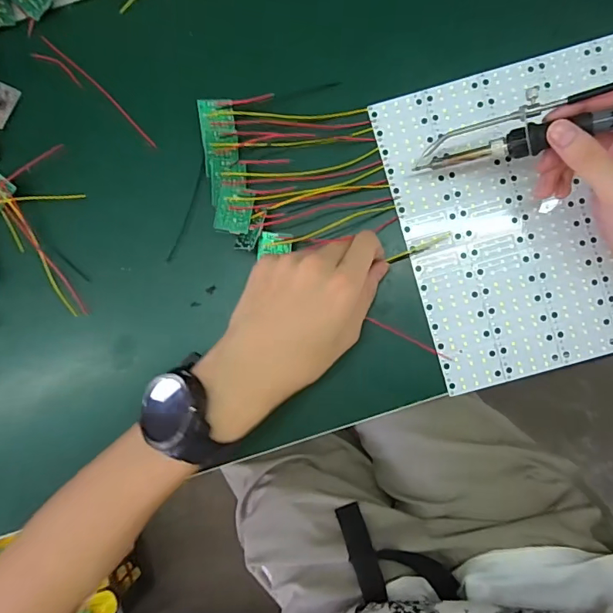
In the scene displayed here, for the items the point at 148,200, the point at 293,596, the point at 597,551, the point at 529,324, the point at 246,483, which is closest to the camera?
the point at 529,324

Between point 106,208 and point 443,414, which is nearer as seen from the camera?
point 106,208

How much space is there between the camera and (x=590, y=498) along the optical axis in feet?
1.705

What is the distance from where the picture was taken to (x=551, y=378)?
3.587 feet

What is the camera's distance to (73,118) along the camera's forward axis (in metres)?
0.390

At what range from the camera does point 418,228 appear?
1.161 feet

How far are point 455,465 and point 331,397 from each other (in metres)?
0.202

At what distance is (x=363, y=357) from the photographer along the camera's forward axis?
1.204 feet

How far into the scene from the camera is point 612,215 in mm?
279

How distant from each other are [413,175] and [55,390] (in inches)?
13.16

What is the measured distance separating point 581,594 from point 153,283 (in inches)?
18.19

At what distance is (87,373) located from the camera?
0.390 meters

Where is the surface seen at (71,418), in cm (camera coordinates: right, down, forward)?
(-18.5, 9.0, 39.3)

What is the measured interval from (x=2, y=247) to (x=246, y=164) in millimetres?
211

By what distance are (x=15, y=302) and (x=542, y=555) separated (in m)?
0.519

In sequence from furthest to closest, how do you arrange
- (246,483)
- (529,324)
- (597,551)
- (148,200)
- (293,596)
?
(246,483) > (293,596) > (597,551) > (148,200) > (529,324)

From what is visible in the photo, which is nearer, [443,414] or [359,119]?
[359,119]

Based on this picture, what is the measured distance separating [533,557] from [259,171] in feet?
1.417

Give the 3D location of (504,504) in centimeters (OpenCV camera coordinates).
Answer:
(20.4, 20.1, 45.3)

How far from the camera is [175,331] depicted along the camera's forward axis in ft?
1.247

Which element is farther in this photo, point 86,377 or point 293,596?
point 293,596

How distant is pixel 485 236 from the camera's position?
0.348 m

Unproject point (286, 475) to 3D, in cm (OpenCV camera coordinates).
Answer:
(-1.9, 18.5, 51.5)
